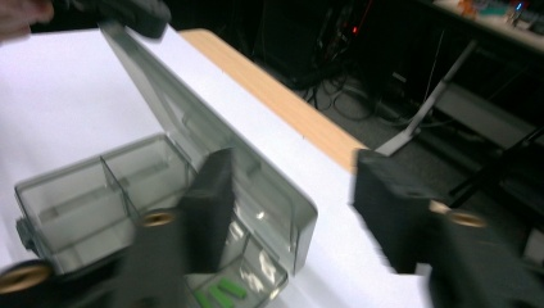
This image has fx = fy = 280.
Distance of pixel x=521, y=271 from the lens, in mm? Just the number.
49
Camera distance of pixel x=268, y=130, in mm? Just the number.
406
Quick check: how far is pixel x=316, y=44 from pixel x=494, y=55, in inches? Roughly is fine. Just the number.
34
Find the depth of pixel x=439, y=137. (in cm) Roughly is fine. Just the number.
172
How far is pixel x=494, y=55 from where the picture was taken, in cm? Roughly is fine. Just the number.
133
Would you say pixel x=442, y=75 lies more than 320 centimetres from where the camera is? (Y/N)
N
